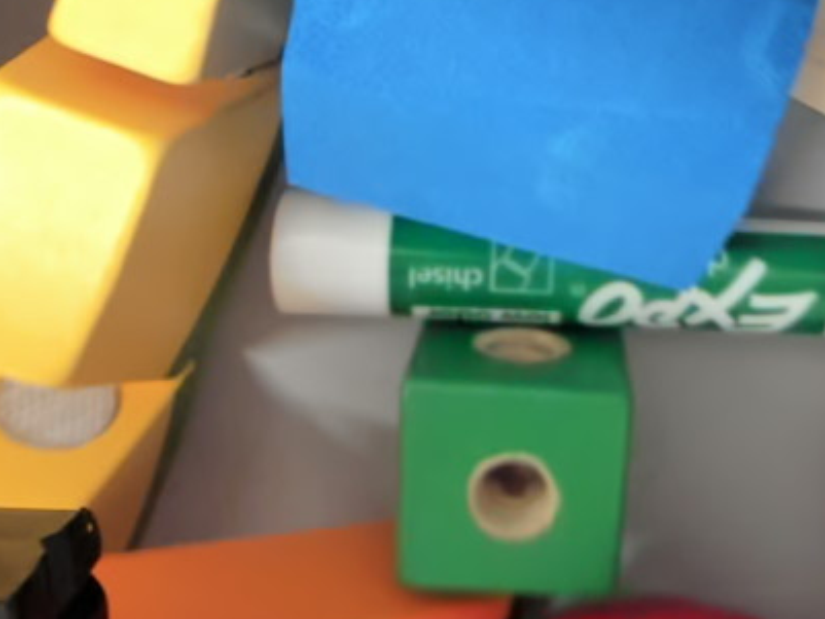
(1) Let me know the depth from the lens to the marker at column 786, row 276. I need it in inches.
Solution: Close to 5.9 inches.
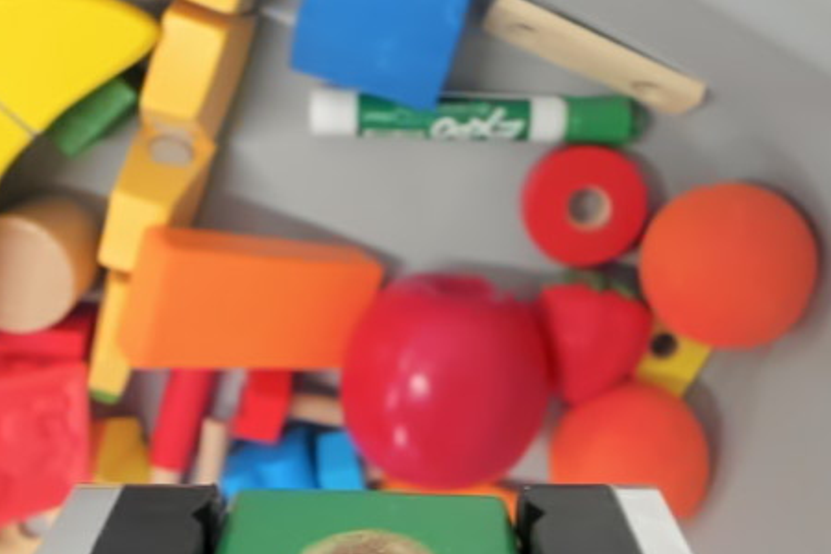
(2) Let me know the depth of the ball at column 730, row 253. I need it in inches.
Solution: Close to 12.5 inches.
